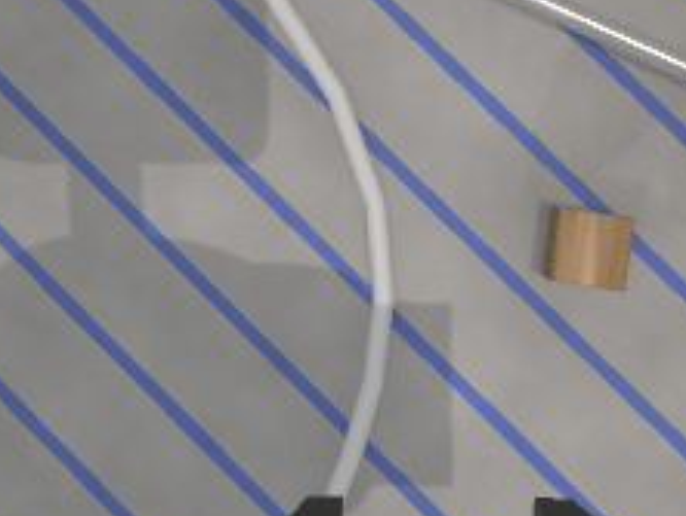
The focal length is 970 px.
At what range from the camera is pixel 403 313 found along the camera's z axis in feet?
0.948

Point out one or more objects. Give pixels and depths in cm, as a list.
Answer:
- cube (588, 248): 26.4 cm

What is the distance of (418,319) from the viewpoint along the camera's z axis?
28.9 centimetres

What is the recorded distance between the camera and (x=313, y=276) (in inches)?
11.41

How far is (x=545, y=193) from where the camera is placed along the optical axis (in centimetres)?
28.4

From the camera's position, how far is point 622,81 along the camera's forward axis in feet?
0.919

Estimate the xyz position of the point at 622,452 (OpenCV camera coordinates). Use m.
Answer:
(0.081, 0.056, 0.288)

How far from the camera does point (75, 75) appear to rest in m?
0.290

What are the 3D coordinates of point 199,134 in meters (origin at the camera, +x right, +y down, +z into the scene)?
(-0.043, -0.037, 0.289)

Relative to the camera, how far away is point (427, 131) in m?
0.285

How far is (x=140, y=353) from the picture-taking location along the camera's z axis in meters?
0.295
